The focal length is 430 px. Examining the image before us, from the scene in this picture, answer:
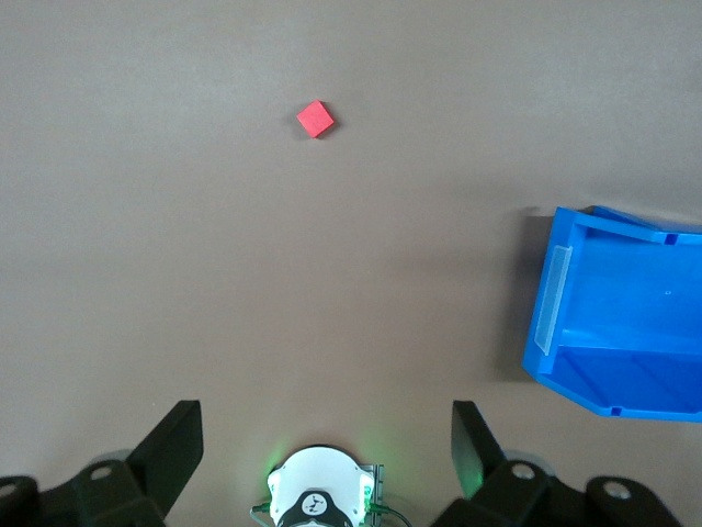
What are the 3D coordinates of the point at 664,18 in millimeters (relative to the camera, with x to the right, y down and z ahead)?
(380, -307, 519)

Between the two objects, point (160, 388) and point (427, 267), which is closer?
point (427, 267)

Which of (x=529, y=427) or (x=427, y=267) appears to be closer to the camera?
(x=427, y=267)

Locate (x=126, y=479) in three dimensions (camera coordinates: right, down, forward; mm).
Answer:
(-56, 51, 103)

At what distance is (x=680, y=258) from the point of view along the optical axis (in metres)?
0.605

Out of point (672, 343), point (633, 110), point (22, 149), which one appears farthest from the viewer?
point (672, 343)

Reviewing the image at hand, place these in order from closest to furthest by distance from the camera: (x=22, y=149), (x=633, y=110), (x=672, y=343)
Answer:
(x=633, y=110)
(x=22, y=149)
(x=672, y=343)

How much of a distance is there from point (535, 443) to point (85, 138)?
82.4cm

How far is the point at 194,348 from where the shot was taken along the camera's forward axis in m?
0.668

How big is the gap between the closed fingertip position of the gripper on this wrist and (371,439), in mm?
587

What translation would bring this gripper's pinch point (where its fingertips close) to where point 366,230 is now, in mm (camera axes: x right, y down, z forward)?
(28, -116, 441)

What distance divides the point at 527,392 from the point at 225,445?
19.92 inches

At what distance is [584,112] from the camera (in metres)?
0.551

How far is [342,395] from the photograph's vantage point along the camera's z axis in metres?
0.684

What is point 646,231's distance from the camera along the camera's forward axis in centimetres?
45.7

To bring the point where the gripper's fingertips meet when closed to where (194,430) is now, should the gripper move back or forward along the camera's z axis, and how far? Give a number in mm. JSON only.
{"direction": "back", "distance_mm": 19}

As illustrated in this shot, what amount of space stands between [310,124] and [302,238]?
15.9 cm

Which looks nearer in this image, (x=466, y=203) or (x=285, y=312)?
(x=466, y=203)

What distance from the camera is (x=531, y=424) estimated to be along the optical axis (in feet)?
2.255

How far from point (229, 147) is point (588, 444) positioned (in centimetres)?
72.6

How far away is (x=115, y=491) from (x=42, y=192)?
2.162 feet

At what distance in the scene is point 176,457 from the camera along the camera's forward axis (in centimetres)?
13.0

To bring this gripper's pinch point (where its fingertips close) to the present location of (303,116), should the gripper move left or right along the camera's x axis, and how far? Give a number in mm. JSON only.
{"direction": "left", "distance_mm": 54}

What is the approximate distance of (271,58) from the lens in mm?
543

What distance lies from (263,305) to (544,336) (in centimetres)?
40.7

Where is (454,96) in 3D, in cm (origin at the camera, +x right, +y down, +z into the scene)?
(13.0, -22.4, 55.0)

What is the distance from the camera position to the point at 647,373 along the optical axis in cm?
60.4
